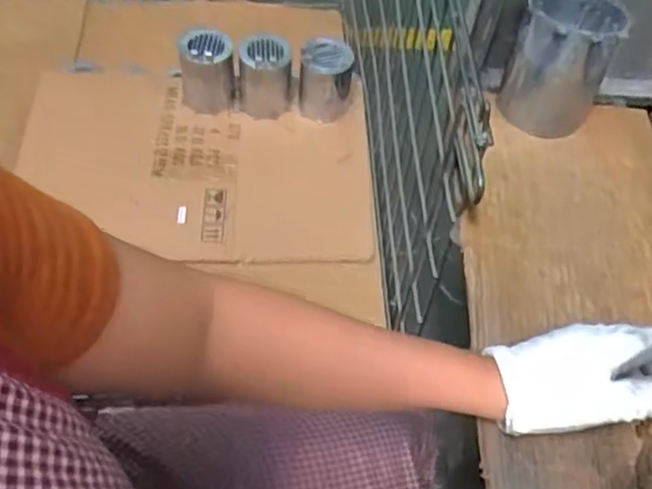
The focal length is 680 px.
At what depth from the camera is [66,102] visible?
1.174 m

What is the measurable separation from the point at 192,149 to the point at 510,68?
597 mm

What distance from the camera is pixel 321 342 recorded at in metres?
0.439

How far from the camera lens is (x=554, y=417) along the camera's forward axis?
0.439 meters

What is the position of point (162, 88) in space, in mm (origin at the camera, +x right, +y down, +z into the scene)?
(-292, -278, 1204)

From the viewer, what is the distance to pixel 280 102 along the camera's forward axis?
1135mm

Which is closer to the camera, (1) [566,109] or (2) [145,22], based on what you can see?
(1) [566,109]

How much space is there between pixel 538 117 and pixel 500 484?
0.355m

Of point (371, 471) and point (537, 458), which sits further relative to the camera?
point (371, 471)

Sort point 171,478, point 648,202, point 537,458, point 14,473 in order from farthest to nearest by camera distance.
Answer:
point 648,202 → point 171,478 → point 537,458 → point 14,473

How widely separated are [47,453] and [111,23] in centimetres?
140.3

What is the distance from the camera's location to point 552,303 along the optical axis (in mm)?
551

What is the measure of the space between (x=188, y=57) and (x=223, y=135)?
0.138m

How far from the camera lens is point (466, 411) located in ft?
1.501

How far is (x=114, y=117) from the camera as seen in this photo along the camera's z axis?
115.1 cm

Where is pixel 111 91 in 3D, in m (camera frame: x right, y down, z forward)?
(-0.377, -0.269, 1.189)

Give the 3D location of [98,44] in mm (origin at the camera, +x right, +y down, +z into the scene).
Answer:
(-518, -454, 1536)

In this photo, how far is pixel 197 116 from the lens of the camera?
114.7 cm

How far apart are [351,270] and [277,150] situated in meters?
0.276

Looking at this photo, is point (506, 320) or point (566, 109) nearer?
point (506, 320)

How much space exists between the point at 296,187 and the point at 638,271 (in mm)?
688

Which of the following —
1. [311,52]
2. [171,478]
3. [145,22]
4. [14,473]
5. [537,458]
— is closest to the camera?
[14,473]

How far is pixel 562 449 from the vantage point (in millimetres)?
477
